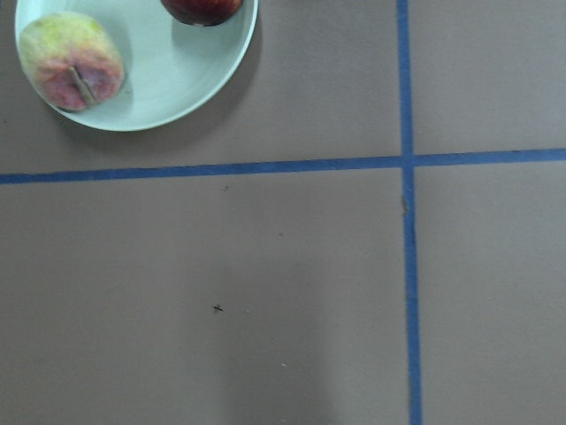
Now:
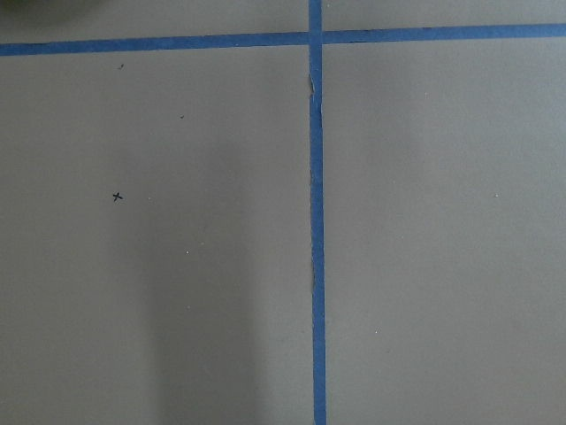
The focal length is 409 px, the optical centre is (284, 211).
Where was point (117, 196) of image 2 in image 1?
[217, 308]
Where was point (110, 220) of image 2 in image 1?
[210, 331]
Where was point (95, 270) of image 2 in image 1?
[194, 380]
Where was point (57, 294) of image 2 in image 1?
[157, 402]
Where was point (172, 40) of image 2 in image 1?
[272, 164]
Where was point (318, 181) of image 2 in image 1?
[414, 296]
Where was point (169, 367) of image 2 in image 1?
out of view
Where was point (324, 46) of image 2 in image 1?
[416, 168]
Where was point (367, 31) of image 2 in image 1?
[457, 154]
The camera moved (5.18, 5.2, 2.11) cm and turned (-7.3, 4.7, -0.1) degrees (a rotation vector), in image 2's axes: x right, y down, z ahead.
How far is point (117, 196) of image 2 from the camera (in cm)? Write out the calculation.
Same point in image 1: (217, 308)
Lens distortion: small
Corrected for the turn = (217, 308) rotated by (7.3, -4.7, 0.1) degrees = (184, 255)
Disparity in x = 184 - 117 = 67 px
Pixels from centre = 184 - 284 = -100 px
Depth = (focal length * move right - pixels from centre * move ahead) / disparity = (409 * 5.18 - (-100) * 2.11) / 67 = (2118.62 - (-211)) / 67 = 2329.62 / 67 = 34.8 cm
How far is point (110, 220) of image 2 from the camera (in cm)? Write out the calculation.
Same point in image 1: (210, 331)
Lens distortion: small
Corrected for the turn = (210, 331) rotated by (7.3, -4.7, 0.1) degrees = (177, 278)
Disparity in x = 177 - 110 = 67 px
Pixels from centre = 177 - 284 = -107 px
Depth = (focal length * move right - pixels from centre * move ahead) / disparity = (409 * 5.18 - (-107) * 2.11) / 67 = (2118.62 - (-225.77)) / 67 = 2344.39 / 67 = 35.0 cm
